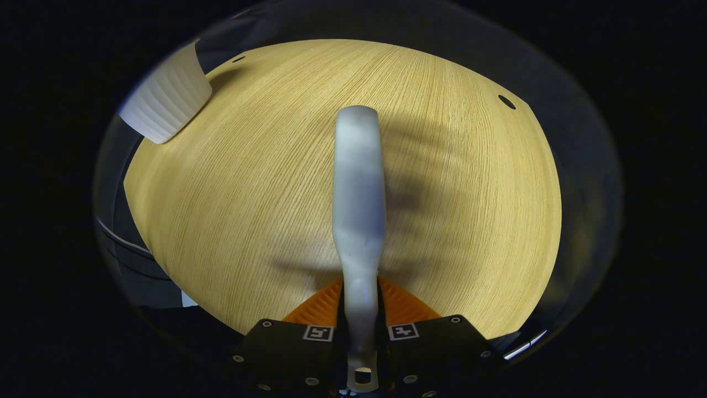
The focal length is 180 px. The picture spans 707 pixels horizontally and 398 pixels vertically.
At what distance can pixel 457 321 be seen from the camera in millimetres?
60

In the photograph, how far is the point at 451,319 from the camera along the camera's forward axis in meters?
0.063

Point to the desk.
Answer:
[469, 221]

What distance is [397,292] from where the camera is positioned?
10.6 centimetres

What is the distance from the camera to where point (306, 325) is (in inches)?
2.68

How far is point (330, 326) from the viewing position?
0.069m

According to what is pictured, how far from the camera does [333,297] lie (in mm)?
105

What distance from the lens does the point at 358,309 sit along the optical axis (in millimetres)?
87

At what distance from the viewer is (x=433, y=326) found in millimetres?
61
